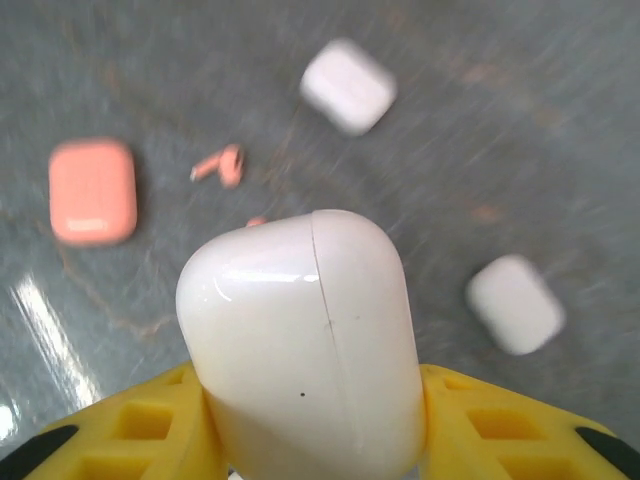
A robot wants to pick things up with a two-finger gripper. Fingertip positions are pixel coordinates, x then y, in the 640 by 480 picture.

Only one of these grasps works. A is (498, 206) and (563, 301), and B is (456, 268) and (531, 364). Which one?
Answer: B

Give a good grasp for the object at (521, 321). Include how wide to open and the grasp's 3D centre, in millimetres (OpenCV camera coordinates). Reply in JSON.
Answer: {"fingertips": [[471, 334], [538, 277]], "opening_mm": 66, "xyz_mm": [122, 46, 261]}

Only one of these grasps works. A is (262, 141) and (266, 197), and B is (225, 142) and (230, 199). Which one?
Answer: B

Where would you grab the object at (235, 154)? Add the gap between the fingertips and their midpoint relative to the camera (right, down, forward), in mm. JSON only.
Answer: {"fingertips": [[224, 218], [230, 124]], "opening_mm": 64, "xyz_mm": [-62, -42, 250]}

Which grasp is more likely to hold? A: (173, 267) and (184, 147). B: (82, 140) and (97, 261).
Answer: B

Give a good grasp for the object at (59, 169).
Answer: [[36, 200], [157, 194]]

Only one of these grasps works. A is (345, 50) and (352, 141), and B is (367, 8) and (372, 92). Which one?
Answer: A

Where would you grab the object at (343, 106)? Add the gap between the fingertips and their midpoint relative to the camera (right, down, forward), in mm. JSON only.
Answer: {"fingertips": [[296, 57], [397, 129]], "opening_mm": 87, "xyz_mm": [16, -101, 274]}

